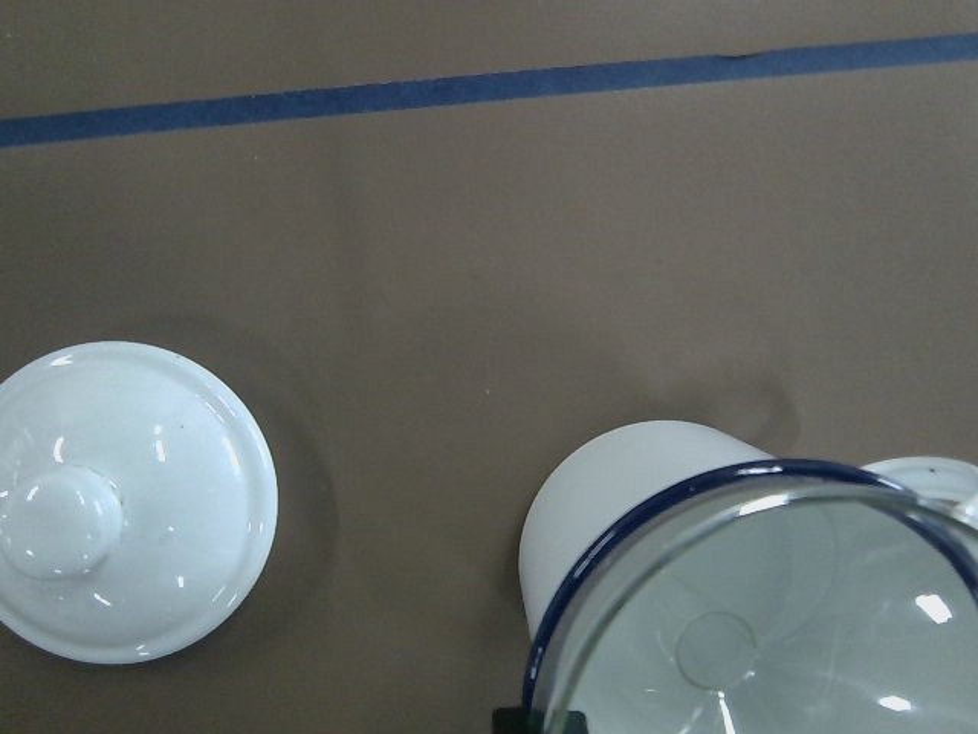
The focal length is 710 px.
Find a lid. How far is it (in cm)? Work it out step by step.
Position in the image: (141, 500)
Endpoints: (138, 344), (138, 661)
Span in the image = 661 - 344 = 317 px
Actual span ≈ 10.5 cm
Depth = focal length * actual span / span in the image = 710 * 10.5 / 317 = 23.5 cm
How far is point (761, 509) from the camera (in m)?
0.17
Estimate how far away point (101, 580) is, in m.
0.22
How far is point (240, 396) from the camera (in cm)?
25.1
